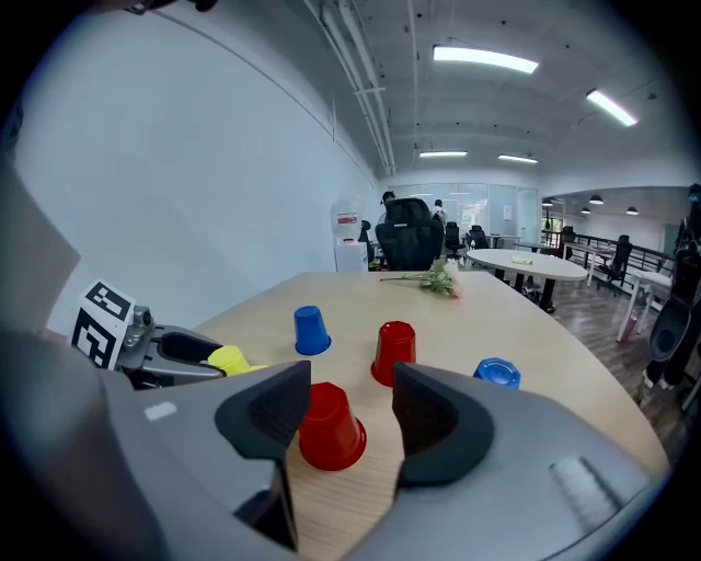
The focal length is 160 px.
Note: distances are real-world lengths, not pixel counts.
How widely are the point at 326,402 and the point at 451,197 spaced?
5609 mm

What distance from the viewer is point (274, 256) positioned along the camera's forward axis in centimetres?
91.6

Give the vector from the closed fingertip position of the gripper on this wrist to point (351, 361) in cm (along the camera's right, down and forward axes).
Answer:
(1.0, 8.3, 16.2)

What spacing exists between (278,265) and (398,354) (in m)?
0.92

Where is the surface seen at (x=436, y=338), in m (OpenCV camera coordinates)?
(0.173, 0.112, 0.299)

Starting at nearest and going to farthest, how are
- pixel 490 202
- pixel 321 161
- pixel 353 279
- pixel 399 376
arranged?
pixel 399 376 → pixel 353 279 → pixel 321 161 → pixel 490 202

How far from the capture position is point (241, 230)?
0.69m

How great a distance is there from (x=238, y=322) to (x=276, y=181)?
2.905 ft

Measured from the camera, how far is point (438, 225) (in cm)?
93.1

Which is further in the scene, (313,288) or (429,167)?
(429,167)

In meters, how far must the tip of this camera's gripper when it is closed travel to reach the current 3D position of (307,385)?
0.03

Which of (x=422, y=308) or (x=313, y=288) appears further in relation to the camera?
(x=313, y=288)

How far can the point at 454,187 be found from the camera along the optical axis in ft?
13.04

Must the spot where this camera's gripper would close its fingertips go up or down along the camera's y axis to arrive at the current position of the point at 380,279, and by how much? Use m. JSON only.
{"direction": "up", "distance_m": 0.061}

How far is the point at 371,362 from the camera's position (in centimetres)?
26.2

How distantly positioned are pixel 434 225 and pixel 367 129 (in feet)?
13.24

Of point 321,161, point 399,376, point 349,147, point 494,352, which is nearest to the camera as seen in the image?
point 399,376

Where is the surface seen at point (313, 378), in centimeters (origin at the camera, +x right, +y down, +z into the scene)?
(-5.6, 15.3, 23.6)

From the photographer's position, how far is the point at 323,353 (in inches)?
11.51

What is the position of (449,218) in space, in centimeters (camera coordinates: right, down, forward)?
(297.3, -187.9, 430.1)

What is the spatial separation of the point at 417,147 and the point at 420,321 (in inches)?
174.04

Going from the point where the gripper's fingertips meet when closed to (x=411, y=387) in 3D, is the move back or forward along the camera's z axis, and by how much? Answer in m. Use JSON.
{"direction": "back", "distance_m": 0.025}

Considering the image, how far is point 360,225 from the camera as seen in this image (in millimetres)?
1659

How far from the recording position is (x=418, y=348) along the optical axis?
27.7 cm

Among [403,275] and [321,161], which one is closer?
[403,275]

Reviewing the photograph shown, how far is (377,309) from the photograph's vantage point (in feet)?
1.45

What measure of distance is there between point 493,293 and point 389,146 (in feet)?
11.85
